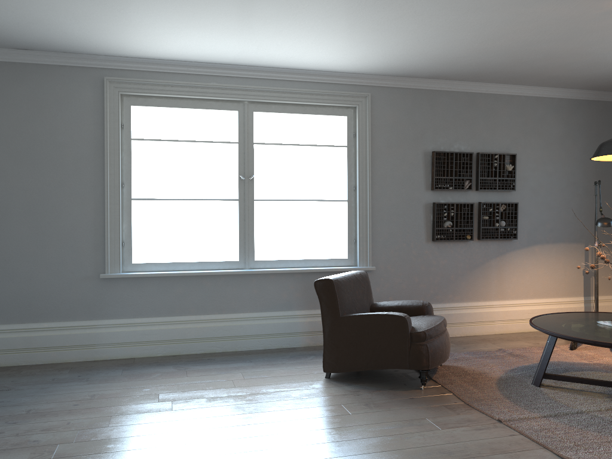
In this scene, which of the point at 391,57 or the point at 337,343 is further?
the point at 391,57

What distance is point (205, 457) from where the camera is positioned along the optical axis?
276 centimetres

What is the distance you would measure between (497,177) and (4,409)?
500 centimetres

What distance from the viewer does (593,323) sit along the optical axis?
12.5 feet

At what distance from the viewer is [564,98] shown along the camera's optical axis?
6.09 m

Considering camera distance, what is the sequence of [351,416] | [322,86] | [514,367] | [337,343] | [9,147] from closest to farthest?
1. [351,416]
2. [337,343]
3. [514,367]
4. [9,147]
5. [322,86]

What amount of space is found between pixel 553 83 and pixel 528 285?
2.24 metres

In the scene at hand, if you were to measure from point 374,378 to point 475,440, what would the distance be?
50.1 inches

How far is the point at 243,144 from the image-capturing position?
5193 millimetres

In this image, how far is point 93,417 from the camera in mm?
3345

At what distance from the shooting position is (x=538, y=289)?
6009mm

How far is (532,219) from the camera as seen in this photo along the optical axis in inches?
236

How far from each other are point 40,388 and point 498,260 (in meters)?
4.62

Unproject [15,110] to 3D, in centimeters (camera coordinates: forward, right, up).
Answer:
(464, -255, 101)

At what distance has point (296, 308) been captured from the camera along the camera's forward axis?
17.3 ft

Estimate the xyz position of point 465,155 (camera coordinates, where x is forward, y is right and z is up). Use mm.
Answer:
(5743, 1732, 763)

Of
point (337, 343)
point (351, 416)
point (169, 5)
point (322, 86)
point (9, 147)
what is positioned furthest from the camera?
point (322, 86)

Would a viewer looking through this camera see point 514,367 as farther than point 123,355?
No

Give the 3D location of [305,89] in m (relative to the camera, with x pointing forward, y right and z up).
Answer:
(5.27, 0.00, 1.36)

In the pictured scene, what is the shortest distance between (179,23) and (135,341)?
2796 mm

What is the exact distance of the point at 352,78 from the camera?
17.7 ft

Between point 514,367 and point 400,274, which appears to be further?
point 400,274

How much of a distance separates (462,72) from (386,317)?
2.82m
